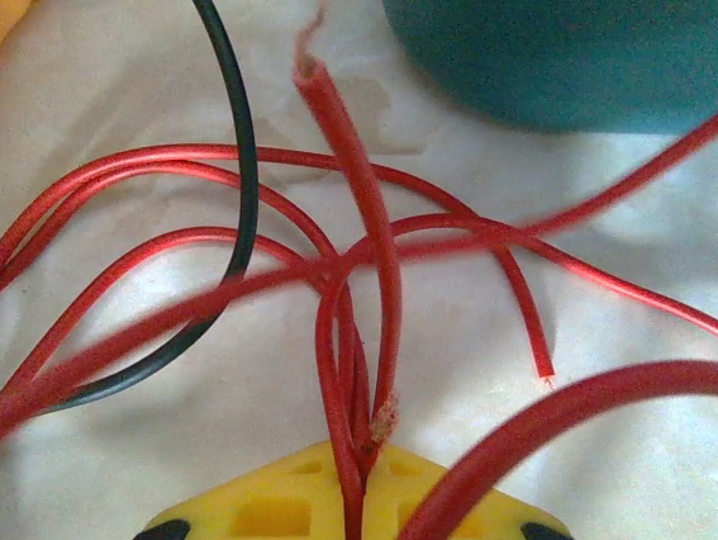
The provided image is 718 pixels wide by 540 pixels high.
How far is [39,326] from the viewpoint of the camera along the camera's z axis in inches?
3.95

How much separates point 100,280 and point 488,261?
0.278 ft

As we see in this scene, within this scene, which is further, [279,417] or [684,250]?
[684,250]

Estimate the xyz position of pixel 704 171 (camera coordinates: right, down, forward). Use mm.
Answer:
(89, -25, 130)

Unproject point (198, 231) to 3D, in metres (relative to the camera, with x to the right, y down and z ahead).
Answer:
(-0.035, -0.008, 0.108)

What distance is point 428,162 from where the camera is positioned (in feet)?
0.401

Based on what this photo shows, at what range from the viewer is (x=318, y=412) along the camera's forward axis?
0.100m

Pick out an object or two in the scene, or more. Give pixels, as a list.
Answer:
- black cable (242, 170)

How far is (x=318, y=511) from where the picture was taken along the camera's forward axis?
6.6 centimetres

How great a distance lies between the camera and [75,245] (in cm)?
10.7

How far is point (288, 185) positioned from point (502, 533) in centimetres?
8.4

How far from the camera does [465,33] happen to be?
0.336ft

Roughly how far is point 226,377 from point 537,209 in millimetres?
82

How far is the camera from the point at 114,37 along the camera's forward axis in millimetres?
126

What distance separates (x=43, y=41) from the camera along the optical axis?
123 millimetres

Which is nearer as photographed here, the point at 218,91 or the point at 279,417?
the point at 279,417
